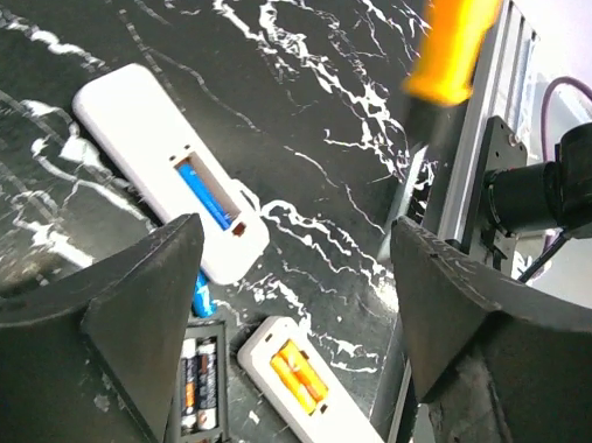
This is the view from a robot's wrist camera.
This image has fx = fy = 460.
Is the white remote at x=173, y=177 rightward of where the gripper currently is? Return a boolean. -> False
What direction, left or right, puts the gripper in line with the black remote at x=201, y=388? -> Left.
How far does the TCP still need to travel forward to reach the level of the white remote at x=173, y=177? No need to be exact. Say it as you would aloud. -> Seventy-two millimetres.
Compute the depth of the black remote at x=201, y=388 in camera coordinates. No need to be exact. Say it as you would aloud. -> Two hundred forty millimetres.
